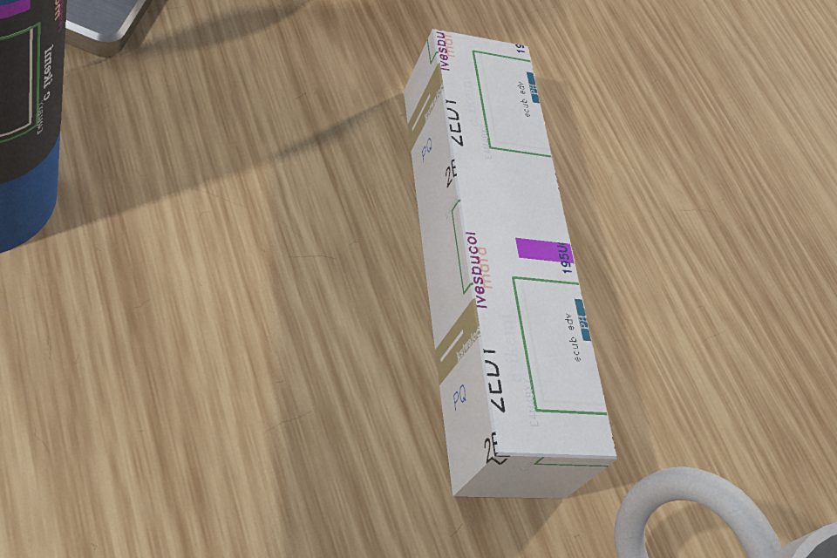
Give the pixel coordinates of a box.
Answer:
(501, 277)

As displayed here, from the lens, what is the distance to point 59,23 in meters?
0.273

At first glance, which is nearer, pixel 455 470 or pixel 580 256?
pixel 455 470

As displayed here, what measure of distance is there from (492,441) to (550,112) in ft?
0.677

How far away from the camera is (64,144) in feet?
1.201

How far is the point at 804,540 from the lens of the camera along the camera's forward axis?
0.849 feet

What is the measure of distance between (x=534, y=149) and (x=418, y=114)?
0.057 metres

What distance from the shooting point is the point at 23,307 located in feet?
1.072

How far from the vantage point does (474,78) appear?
15.75 inches

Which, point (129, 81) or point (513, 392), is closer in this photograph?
point (513, 392)

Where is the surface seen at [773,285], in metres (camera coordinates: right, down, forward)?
(0.167, 0.003, 0.454)

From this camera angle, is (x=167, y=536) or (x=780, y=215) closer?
(x=167, y=536)

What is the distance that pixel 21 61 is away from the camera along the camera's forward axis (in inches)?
10.45

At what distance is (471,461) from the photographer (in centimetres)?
32.9

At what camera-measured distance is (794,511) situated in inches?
15.30

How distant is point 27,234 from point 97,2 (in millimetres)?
112

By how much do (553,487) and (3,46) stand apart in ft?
0.743

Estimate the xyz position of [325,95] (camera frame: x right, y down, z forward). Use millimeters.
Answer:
(-41, -81, 424)
